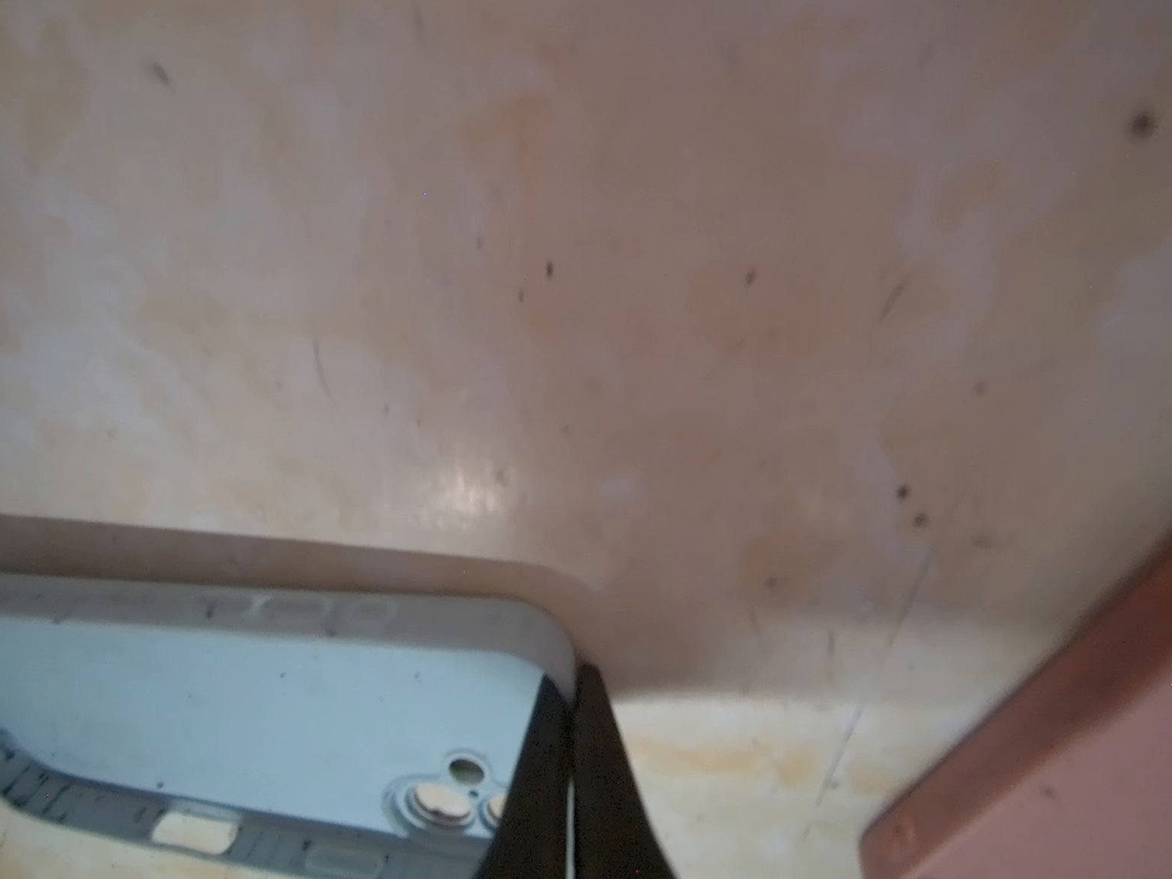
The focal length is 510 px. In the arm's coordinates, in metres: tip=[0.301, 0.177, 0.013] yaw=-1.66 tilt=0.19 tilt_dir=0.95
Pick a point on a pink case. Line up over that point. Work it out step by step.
Pink case: pixel (1124, 756)
Going straight down, the gripper lands at: (561, 684)
Gap right in the image ≈ 0.093 m
Gap up in the image ≈ 0.002 m
Image right, in the arm's axes = (cos(yaw), sin(yaw)) = (cos(-1.66), sin(-1.66)) = (-0.089, -0.996)
Image up, in the arm's axes = (-sin(yaw), cos(yaw)) = (0.996, -0.089)
Move = gap right · image right + gap up · image up = 0.093 · (-0.089, -0.996) + 0.002 · (0.996, -0.089) = (-0.006, -0.093) m
Goal = tip + move = (0.301, 0.177) + (-0.006, -0.093) = (0.295, 0.084) m
Length of the move = √((-0.006)² + (-0.093)²) = 0.093 m
Lined up to begin with (within 0.02 m)? 0.093 ≥ 0.02, so no
